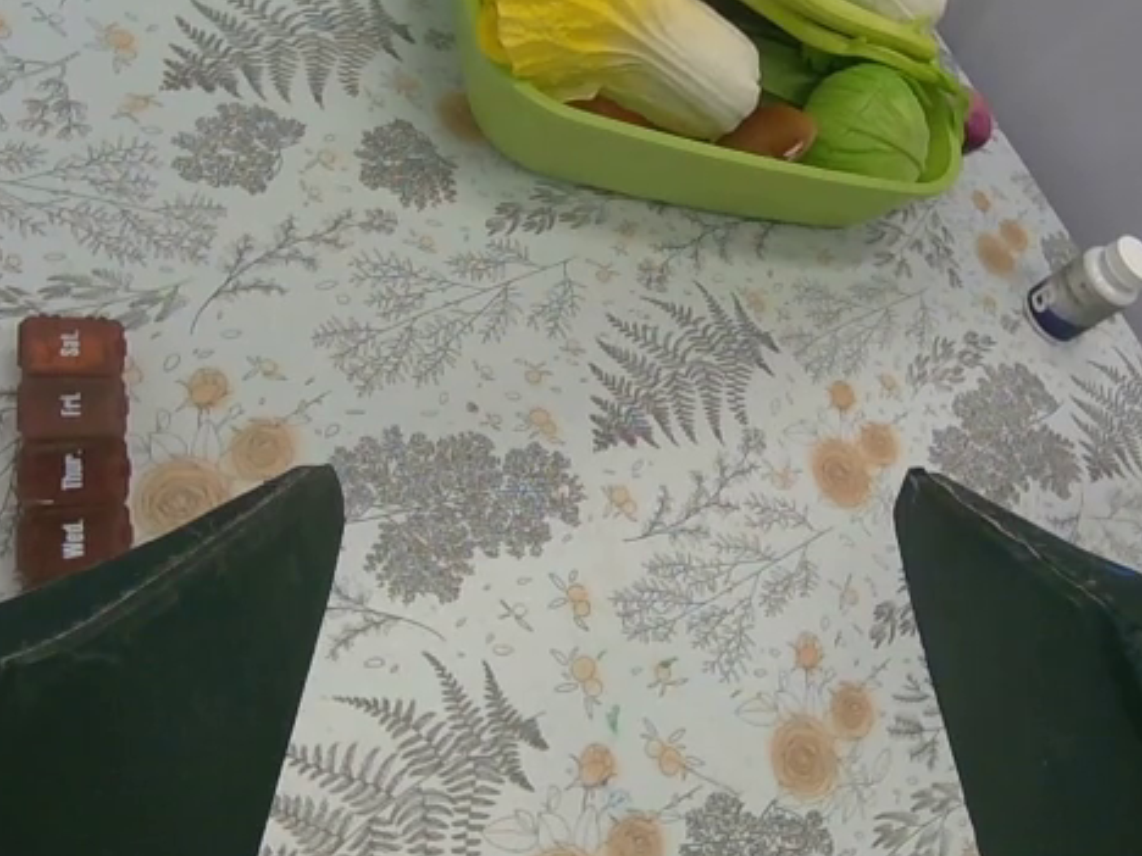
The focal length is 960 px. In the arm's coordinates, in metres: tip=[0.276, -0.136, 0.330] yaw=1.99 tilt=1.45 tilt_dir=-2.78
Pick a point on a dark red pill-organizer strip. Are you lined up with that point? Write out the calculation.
Dark red pill-organizer strip: pixel (74, 464)
Spot straight below the gripper: (293, 782)
Offset right in the image ~ -0.111 m
Offset up in the image ~ 0.107 m
Image right, in the arm's axes = (cos(yaw), sin(yaw)) = (cos(1.99), sin(1.99)) = (-0.407, 0.913)
Image up, in the arm's axes = (-sin(yaw), cos(yaw)) = (-0.913, -0.407)
Move = offset right * image right + offset up * image up = -0.111 * (-0.407, 0.913) + 0.107 * (-0.913, -0.407) = (-0.053, -0.145) m
Target = tip + move = (0.276, -0.136) + (-0.053, -0.145) = (0.223, -0.281) m
Length of the move = sqrt((-0.053)**2 + (-0.145)**2) = 0.154 m
Lined up (within 0.02 m)? 0.154 >= 0.02, so no
